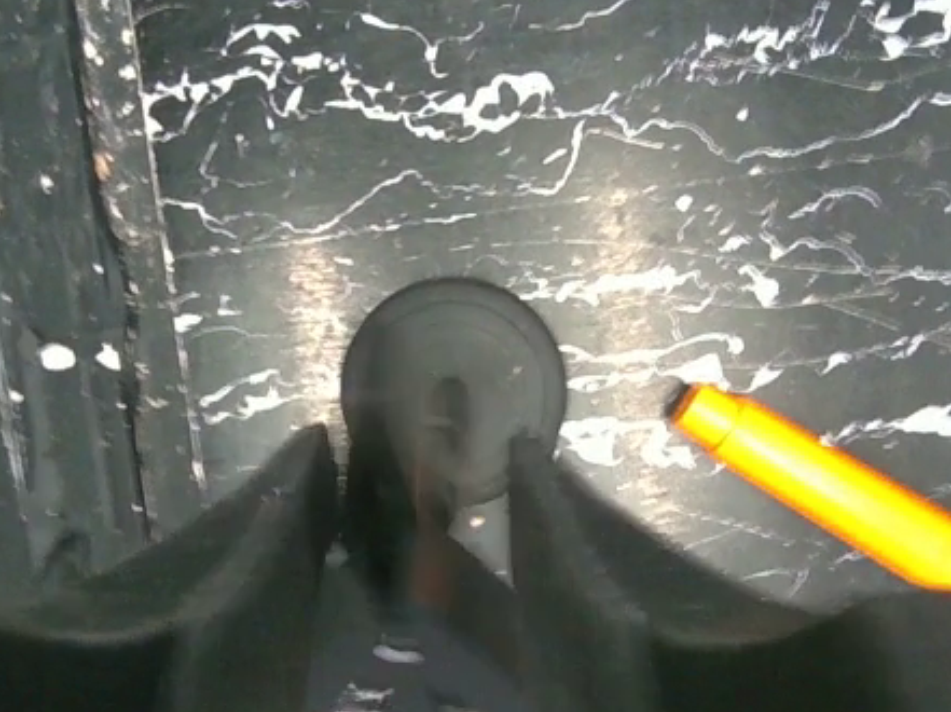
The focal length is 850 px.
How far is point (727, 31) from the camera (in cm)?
39.4
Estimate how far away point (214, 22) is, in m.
0.421
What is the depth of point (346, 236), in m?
0.418
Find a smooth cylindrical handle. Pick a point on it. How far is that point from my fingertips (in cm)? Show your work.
Where the fingertips would meet: at (417, 447), depth ~ 14.9 cm
Smooth cylindrical handle: at (930, 546), depth ~ 36.0 cm
Ahead = object depth - fingertip depth = 36.0 - 14.9 = 21.1 cm
Right of the fingertips ~ 21.8 cm
Down from the fingertips ~ 7.2 cm
Straight-line distance = sqrt(ahead**2 + right**2 + down**2) = sqrt(21.1**2 + 21.8**2 + 7.2**2) = 31.2 cm
